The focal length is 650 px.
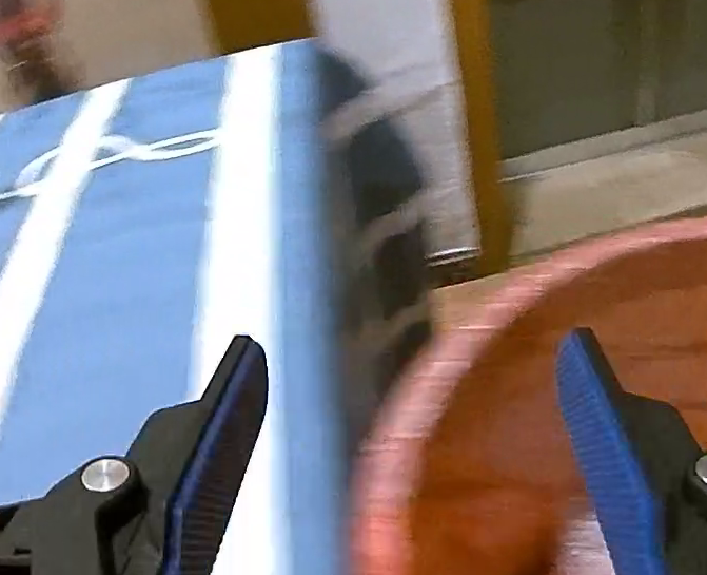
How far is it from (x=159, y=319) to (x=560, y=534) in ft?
0.851

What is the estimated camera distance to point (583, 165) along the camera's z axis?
1518mm

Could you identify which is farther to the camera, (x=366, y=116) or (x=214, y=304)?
(x=366, y=116)

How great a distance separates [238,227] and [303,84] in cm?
15.4

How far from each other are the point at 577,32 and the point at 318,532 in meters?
1.359

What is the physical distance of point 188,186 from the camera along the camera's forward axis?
371 millimetres

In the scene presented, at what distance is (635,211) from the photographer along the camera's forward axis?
1373mm

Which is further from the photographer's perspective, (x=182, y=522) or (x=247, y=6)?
(x=247, y=6)

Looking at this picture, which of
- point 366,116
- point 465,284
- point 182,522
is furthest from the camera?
point 465,284

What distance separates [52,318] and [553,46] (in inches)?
50.71

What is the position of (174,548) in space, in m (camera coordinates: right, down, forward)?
(-0.023, 0.033, 0.075)

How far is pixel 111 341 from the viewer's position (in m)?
0.289

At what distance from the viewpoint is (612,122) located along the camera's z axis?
1.471 metres

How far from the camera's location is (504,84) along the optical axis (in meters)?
1.372

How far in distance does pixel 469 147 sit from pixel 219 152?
79.2cm

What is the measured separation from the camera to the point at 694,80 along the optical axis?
1410 millimetres

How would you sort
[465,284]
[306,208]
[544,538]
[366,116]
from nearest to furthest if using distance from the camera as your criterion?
1. [306,208]
2. [544,538]
3. [366,116]
4. [465,284]

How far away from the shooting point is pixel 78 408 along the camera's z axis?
263 mm

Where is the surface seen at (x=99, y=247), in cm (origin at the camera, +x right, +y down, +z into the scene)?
(-14.2, -1.8, 34.5)

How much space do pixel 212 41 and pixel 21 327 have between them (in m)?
0.741

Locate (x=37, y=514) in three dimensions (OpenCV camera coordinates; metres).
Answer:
(-0.041, 0.031, 0.074)

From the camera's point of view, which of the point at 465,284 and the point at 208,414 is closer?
the point at 208,414

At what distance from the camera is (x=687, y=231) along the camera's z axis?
0.900ft
